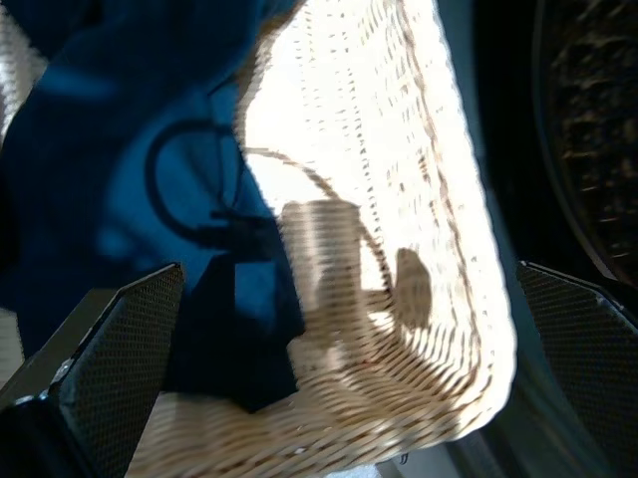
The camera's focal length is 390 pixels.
In this photo, of the point at <279, 286> and the point at <630, 357>, the more distant one is the point at <279, 286>.
In this photo, of the point at <289, 254> and the point at <72, 301>, the more distant one is the point at <289, 254>.
In this photo, of the point at <36, 274> and the point at <85, 399>, the more distant one is the point at <36, 274>.
The point at <238, 33> lies at roughly 0.215 m from the camera.
The vector from the point at <238, 33> to the point at <289, 254> has a length of 0.128 m.
